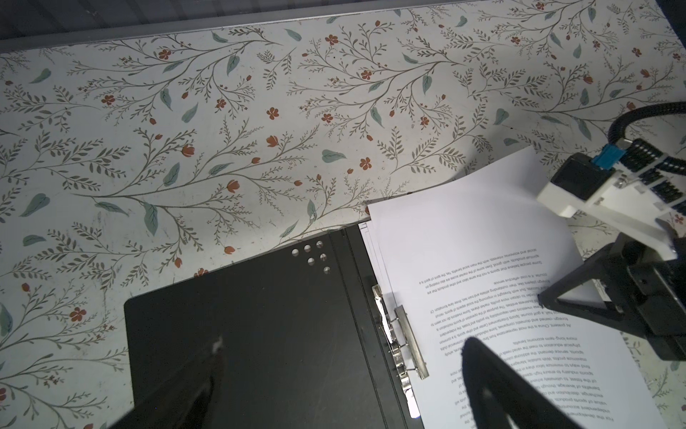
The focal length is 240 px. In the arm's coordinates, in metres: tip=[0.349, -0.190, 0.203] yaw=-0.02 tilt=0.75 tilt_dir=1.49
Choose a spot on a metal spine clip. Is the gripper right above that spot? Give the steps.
Metal spine clip: at (387, 325)
Going straight down, the gripper lands at: (331, 312)
Gap right in the image ≈ 0.063 m
Gap up in the image ≈ -0.014 m
Image right, in the arm's axes = (cos(yaw), sin(yaw)) = (cos(-0.02), sin(-0.02)) = (1.000, -0.020)
Image up, in the arm's axes = (-sin(yaw), cos(yaw)) = (0.020, 1.000)
Move = gap right × image right + gap up × image up = 0.063 × (1.000, -0.020) + (-0.014) × (0.020, 1.000) = (0.063, -0.015) m
Goal = tip + move = (0.349, -0.190) + (0.063, -0.015) = (0.412, -0.205) m
Length of the move = √(0.063² + (-0.015)²) = 0.065 m
Lined up (within 0.02 m)? 0.065 ≥ 0.02, so no
